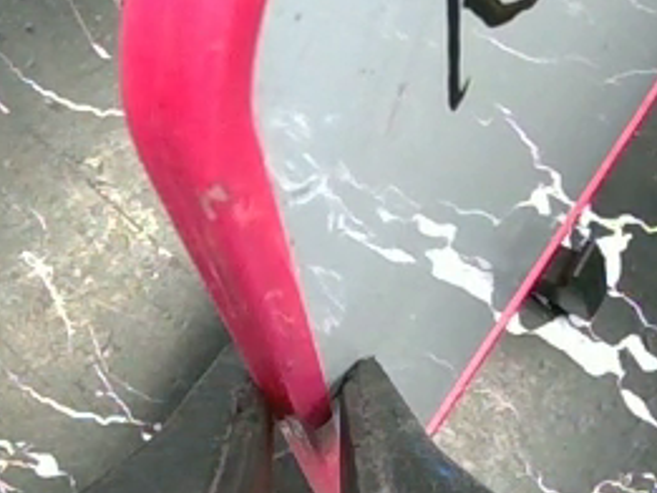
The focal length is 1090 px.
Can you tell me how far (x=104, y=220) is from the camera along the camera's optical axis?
316mm

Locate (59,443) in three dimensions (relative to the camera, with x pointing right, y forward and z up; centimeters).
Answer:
(-7.5, 30.3, -5.5)

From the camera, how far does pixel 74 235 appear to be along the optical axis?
1.027ft

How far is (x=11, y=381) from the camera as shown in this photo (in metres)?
0.303

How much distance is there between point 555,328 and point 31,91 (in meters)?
0.175

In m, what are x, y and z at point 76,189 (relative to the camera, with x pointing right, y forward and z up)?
(-0.073, 0.315, 0.016)

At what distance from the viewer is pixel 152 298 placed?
31.5cm

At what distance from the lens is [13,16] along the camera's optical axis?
319mm

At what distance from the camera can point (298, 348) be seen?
0.365 ft

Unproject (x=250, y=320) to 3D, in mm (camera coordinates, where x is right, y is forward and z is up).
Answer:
(-7, 96, -6)

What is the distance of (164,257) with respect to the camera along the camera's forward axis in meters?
0.318

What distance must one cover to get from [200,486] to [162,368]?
221mm

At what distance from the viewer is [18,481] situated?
0.299 m

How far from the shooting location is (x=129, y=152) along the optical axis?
0.321 m
